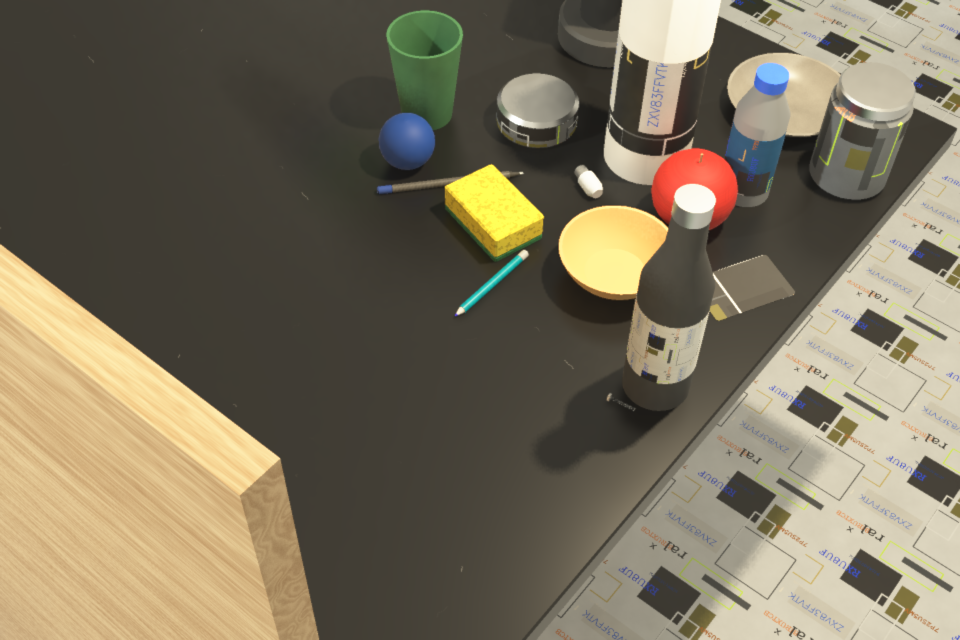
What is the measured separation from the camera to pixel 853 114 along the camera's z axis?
1.14 metres

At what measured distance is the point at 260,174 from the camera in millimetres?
1231

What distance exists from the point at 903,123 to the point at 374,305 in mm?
526

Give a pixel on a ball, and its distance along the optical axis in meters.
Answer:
(406, 141), 1.195 meters

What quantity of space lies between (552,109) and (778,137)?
0.772 feet

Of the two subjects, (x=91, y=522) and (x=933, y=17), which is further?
(x=933, y=17)

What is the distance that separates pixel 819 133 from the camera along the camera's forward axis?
47.40 inches

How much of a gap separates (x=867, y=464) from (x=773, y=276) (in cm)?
94.4

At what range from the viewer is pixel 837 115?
1155 mm

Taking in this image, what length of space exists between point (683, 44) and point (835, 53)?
1694mm

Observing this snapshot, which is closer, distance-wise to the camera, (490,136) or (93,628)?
(93,628)

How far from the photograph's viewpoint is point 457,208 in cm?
117.6

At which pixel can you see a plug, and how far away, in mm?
[588, 182], 1206 mm

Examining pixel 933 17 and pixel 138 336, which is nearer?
pixel 138 336

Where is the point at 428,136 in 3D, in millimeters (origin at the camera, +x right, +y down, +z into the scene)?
(-51, -183, 1206)

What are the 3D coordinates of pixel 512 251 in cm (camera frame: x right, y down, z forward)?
(3.1, -6.6, 116.3)

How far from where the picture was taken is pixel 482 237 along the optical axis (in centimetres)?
115.7

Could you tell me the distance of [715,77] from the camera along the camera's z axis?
1335 millimetres

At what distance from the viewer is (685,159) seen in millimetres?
1146
